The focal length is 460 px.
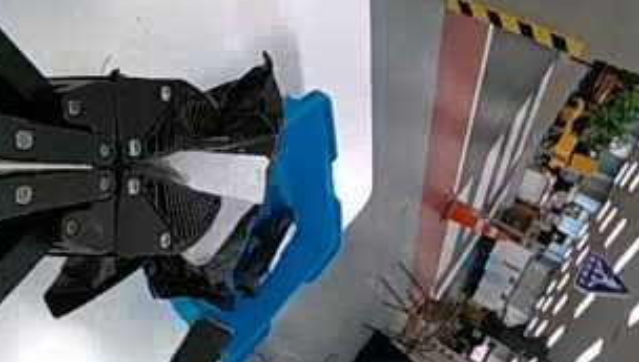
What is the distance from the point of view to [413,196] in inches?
152.24

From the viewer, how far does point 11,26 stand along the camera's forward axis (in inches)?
11.62

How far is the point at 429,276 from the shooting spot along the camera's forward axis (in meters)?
5.82

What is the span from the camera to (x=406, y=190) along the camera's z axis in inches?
144.02

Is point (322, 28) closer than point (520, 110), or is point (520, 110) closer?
point (322, 28)

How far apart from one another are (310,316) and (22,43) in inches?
121.98

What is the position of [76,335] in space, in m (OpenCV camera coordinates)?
(-0.226, 0.145, 0.453)

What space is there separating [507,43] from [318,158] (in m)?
3.94

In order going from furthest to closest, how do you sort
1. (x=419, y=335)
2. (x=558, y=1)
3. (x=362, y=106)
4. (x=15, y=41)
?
1. (x=419, y=335)
2. (x=558, y=1)
3. (x=362, y=106)
4. (x=15, y=41)

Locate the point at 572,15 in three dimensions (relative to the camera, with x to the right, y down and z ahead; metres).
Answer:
(1.268, -0.829, 2.131)

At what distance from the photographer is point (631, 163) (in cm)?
875.3

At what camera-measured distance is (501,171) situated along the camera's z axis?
6.51 m

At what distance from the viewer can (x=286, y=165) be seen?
0.59 meters

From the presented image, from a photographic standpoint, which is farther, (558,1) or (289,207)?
(558,1)

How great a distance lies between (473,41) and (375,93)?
1.29 meters

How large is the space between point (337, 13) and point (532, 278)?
30.257ft

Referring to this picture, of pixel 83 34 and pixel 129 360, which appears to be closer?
pixel 83 34

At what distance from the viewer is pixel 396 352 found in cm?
462.8

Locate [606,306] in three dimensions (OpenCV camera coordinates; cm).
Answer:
(418.3, 183.5, 627.8)

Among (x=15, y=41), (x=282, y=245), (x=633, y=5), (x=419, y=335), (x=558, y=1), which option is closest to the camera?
(x=15, y=41)

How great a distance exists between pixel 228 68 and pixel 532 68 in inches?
219.63

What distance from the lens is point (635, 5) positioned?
6.259 ft

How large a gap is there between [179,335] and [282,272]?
0.491 ft
